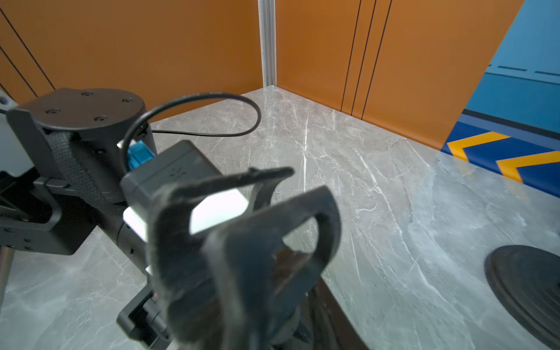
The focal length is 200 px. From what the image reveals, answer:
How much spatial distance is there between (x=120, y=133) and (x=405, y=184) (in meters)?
0.409

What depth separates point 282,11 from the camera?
646 millimetres

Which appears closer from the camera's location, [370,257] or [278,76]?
[370,257]

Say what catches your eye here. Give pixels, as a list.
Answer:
- clip (242,242)

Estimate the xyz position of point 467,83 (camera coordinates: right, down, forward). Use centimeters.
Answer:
(37.4, -15.7, 37.8)

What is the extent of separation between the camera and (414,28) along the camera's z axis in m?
0.406

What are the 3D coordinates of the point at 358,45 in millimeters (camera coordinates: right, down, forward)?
(217, -303, 506)

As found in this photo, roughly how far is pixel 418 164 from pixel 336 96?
321 millimetres

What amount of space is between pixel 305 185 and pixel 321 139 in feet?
0.520

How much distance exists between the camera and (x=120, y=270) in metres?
0.258

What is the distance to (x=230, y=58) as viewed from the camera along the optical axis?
0.683 meters

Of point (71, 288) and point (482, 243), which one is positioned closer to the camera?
point (71, 288)

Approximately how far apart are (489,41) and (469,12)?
0.058m

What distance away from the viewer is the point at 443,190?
0.341 metres

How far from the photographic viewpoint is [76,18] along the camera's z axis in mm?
429

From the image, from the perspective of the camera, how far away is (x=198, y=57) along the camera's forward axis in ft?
2.019

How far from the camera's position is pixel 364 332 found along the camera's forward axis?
0.659ft

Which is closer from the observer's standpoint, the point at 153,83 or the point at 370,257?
the point at 370,257
